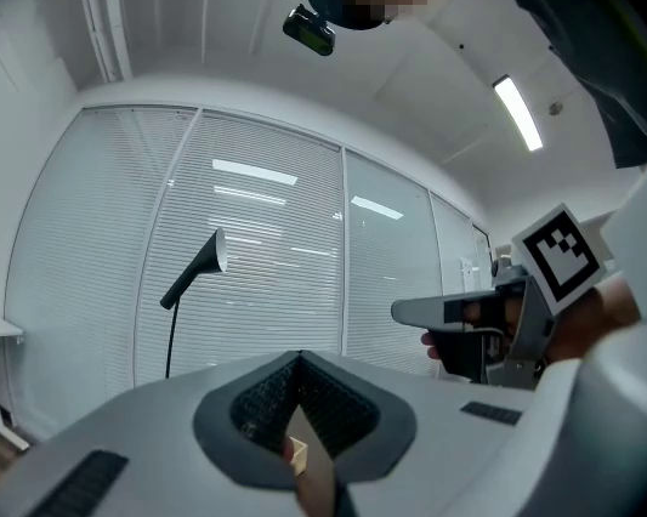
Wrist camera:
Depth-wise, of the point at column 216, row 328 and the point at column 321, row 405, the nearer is the point at column 321, row 405.
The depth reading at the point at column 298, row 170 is 117 centimetres.
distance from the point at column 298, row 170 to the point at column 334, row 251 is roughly 61 centimetres
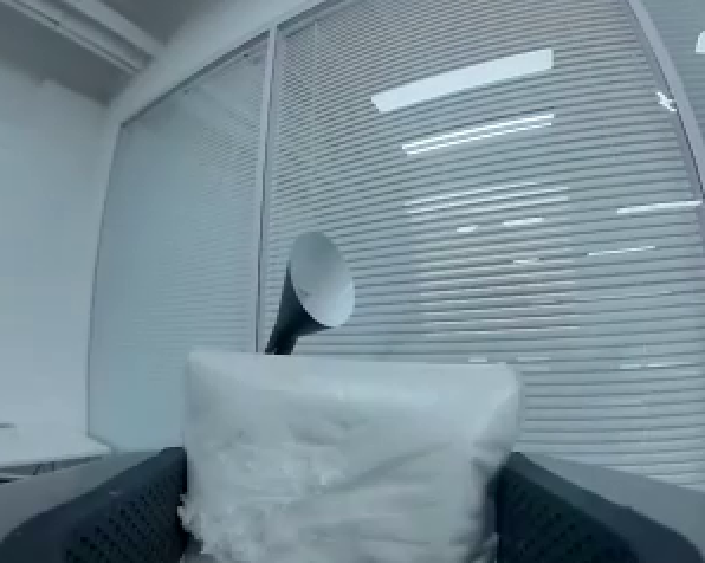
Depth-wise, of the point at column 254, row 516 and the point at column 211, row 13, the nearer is the point at column 254, row 516.
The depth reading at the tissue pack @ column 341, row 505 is 7 centimetres.
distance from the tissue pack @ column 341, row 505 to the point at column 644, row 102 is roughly 92 centimetres
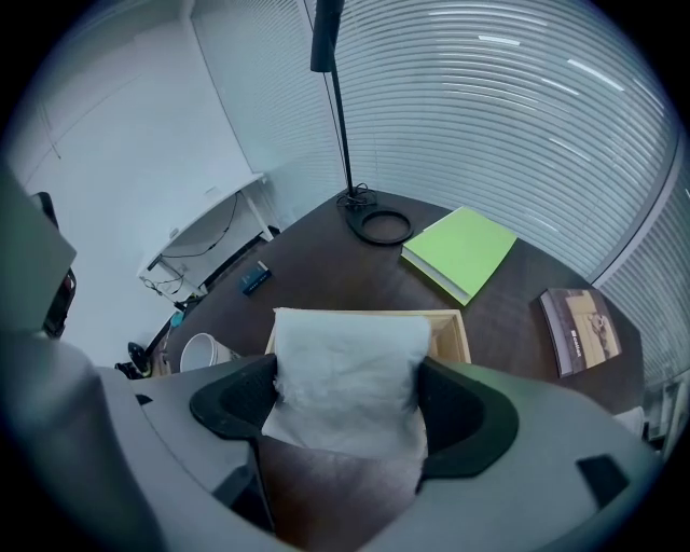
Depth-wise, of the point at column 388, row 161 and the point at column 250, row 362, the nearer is the point at column 250, row 362.
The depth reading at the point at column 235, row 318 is 31 centimetres.
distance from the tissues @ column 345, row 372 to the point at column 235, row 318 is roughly 34 centimetres
